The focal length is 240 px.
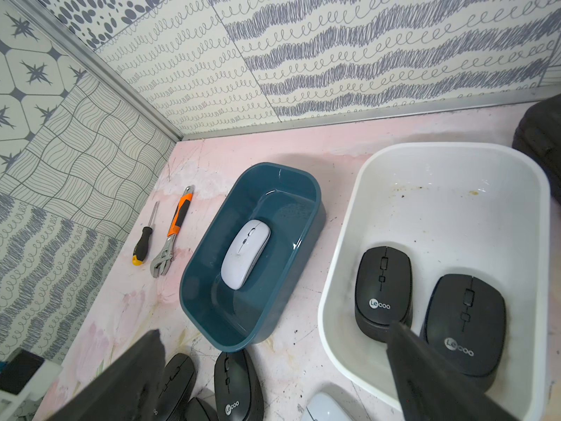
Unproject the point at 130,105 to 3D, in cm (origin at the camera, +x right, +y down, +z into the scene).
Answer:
(-42.0, -27.5, 64.1)

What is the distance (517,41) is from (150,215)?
72.6cm

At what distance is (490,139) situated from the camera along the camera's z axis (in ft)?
1.007

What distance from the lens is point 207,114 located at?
0.610 m

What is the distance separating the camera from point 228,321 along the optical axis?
36.1 cm

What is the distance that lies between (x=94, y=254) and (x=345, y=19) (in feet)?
2.384

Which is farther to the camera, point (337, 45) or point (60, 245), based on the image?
point (60, 245)

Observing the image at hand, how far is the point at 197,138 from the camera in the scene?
692mm

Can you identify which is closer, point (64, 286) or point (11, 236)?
point (11, 236)

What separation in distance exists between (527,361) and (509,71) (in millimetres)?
330

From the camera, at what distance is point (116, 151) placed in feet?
2.038

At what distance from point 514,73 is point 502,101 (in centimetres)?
3.2

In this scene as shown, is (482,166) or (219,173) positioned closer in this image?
(482,166)

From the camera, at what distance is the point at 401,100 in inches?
15.86

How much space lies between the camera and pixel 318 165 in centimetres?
42.0

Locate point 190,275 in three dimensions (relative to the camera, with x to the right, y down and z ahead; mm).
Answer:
(-142, 94, 368)

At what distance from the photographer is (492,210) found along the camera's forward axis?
26.8 cm
